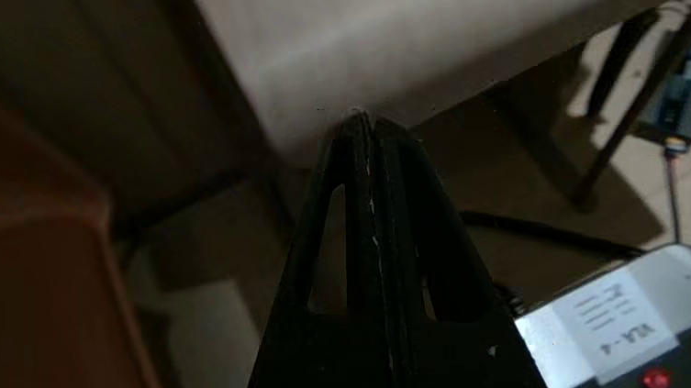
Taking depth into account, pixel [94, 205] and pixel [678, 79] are 98 centimeters apart.
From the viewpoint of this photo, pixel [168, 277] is 105 centimeters away.
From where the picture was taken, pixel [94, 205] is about 65 centimeters away.
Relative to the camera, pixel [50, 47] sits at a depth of 76 centimeters.
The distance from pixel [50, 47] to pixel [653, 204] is 97 centimeters.
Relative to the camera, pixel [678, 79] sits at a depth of 106 centimeters.
